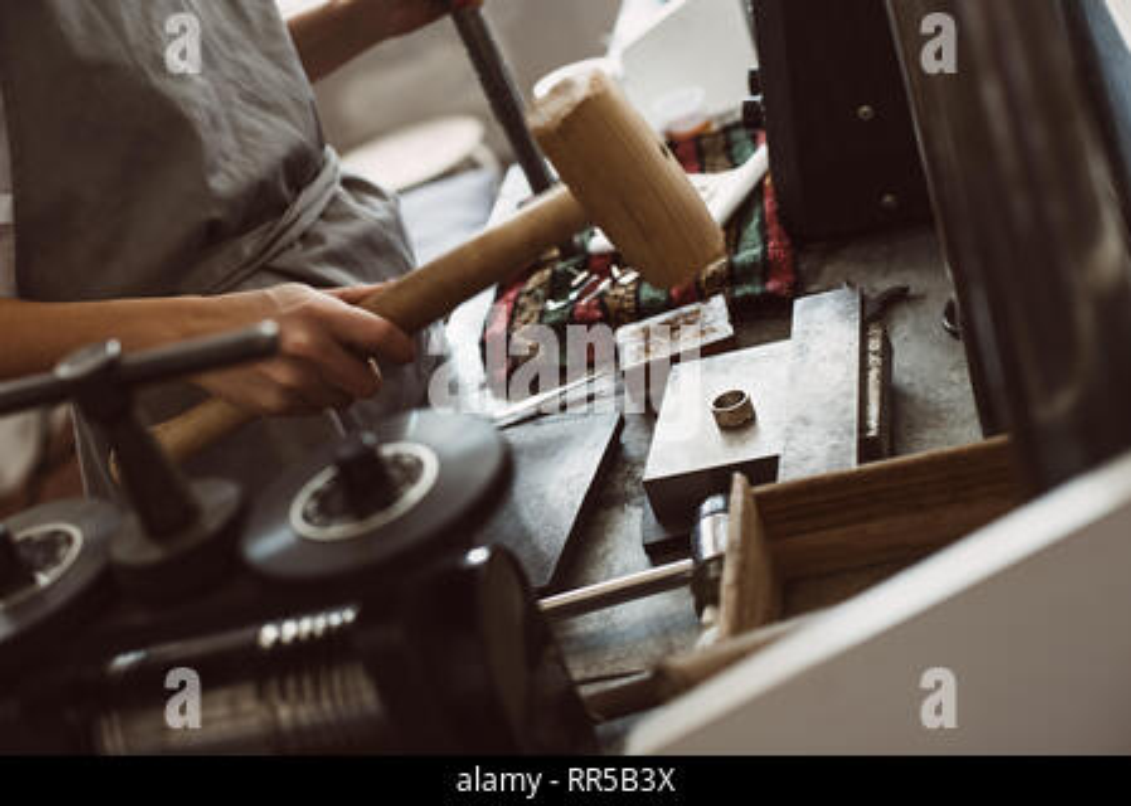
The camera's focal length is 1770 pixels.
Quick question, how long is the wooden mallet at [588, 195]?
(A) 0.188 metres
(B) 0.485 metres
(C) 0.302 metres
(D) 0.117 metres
(C)
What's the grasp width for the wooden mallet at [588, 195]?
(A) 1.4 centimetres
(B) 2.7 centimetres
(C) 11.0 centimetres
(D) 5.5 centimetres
(C)
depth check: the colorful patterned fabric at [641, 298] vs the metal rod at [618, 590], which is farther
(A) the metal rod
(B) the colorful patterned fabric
(B)
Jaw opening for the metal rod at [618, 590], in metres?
0.012 metres.
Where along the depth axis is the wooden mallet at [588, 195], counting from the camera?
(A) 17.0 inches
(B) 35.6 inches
(B)
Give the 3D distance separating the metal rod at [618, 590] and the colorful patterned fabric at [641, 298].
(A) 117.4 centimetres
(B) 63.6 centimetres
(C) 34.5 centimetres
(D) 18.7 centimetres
(C)
